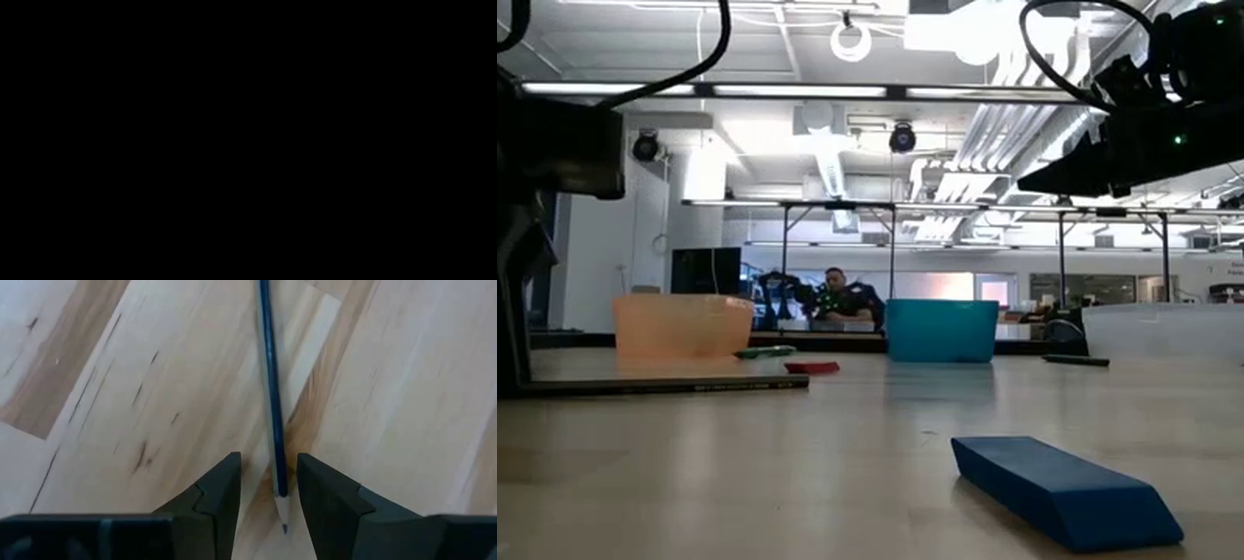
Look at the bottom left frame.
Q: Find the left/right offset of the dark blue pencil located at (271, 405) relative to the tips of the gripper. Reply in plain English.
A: The lateral move that lines the hand up with the dark blue pencil located at (271, 405) is 0.1 cm to the left.
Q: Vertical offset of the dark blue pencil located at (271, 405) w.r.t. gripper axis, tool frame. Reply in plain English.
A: Measured in the wrist cam image, the dark blue pencil located at (271, 405)'s vertical distance from the end effector's aim line is 2.5 cm up.
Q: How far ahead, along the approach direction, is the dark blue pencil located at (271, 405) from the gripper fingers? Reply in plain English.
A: Measured along the approach axis, the fingertips are short of the dark blue pencil located at (271, 405) by 0.6 cm.
